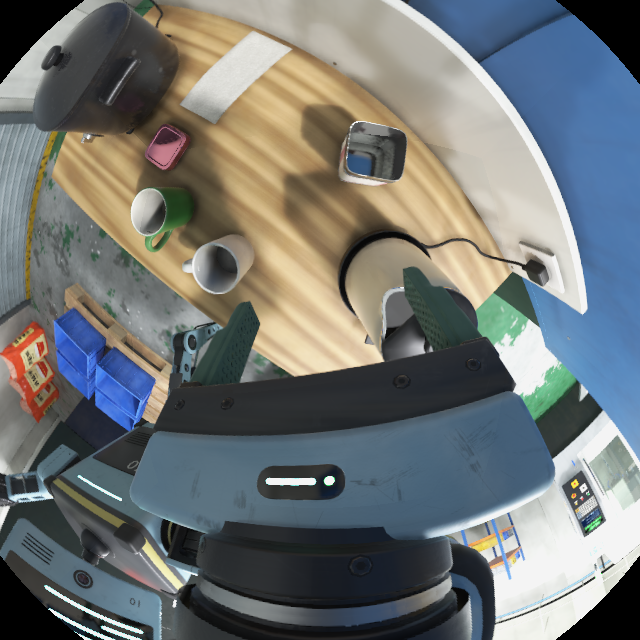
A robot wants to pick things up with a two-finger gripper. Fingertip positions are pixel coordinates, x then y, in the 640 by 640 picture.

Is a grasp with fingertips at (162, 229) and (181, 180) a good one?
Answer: No

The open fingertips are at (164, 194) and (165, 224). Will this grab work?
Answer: No

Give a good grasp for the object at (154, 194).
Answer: [[158, 184], [161, 236]]

